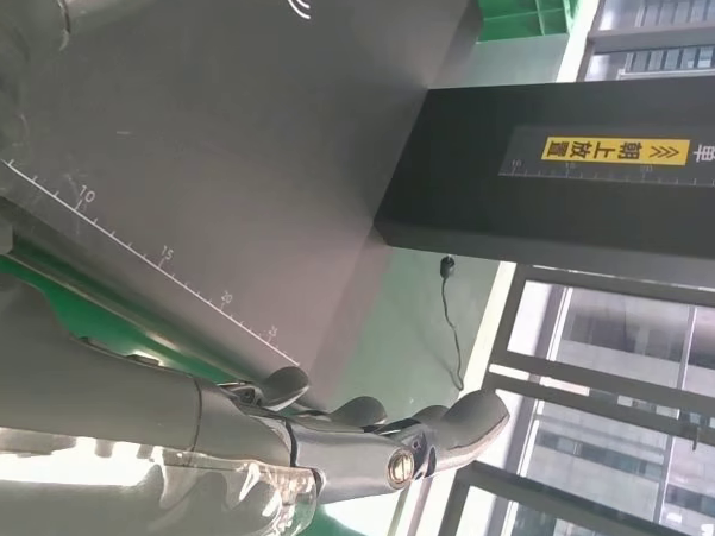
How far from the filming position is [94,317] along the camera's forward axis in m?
0.26

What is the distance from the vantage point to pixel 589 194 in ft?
1.15

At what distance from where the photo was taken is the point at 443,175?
1.364ft

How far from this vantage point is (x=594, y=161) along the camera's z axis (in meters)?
0.36

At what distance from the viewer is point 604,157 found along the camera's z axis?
35.6 cm

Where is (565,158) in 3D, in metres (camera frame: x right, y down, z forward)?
(0.151, -0.079, 0.370)

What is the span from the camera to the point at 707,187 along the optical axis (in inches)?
12.40

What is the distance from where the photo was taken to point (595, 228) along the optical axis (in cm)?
34.0

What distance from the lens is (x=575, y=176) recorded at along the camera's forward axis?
14.20 inches

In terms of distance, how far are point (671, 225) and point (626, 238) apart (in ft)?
0.09

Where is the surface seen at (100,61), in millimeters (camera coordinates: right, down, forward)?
(-113, -91, 226)

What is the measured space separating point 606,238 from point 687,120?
0.321ft

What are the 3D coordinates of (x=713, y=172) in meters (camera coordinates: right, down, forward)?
(0.223, -0.060, 0.317)

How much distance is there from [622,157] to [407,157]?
0.551ft

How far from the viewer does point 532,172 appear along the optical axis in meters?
0.38
